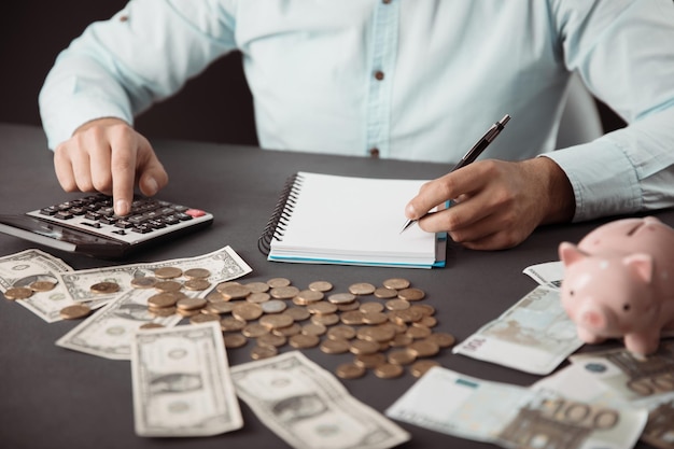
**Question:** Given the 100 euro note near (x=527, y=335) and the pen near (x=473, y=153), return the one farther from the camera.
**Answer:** the pen

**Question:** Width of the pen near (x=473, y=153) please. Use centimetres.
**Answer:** approx. 1.0 centimetres

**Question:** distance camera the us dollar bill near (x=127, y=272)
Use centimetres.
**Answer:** approx. 106.8 centimetres

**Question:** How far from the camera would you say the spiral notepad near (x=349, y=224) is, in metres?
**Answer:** approx. 1.154 metres

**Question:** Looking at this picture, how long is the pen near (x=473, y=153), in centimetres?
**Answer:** approx. 14.6 centimetres

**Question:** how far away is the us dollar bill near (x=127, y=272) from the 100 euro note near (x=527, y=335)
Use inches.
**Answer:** approx. 13.6 inches

